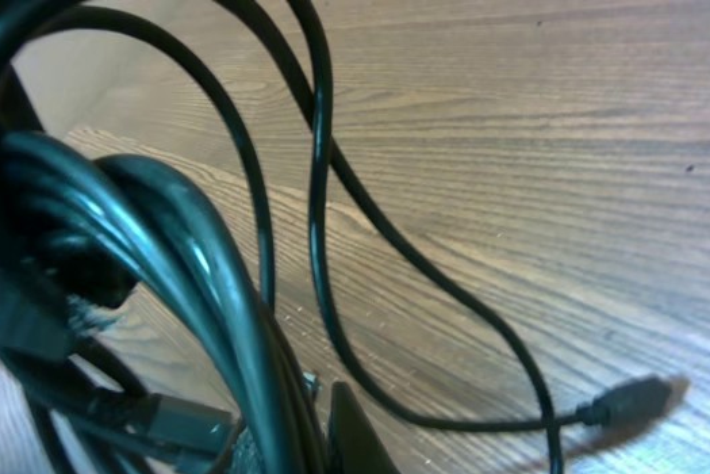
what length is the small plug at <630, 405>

Approx. 1.5 inches

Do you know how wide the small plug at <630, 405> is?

Approx. 0.6 inches

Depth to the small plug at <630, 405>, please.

Approx. 6.9 inches

